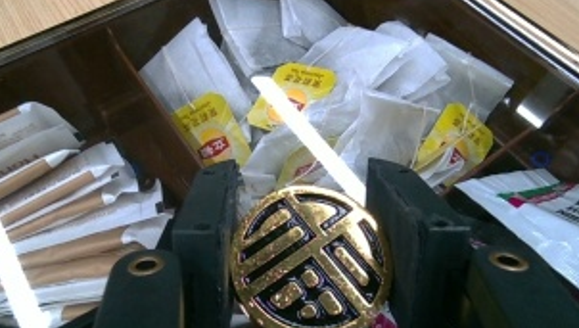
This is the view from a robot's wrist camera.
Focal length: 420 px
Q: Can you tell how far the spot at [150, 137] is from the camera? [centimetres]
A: ~19.3 centimetres
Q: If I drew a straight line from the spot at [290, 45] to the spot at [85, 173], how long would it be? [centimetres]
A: ~9.9 centimetres
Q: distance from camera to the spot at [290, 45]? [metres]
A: ~0.181 metres
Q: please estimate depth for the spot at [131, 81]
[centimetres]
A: ~16.9 centimetres
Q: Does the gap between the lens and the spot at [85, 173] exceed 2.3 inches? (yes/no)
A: Yes
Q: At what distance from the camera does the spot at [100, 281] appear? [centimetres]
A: ~11.7 centimetres
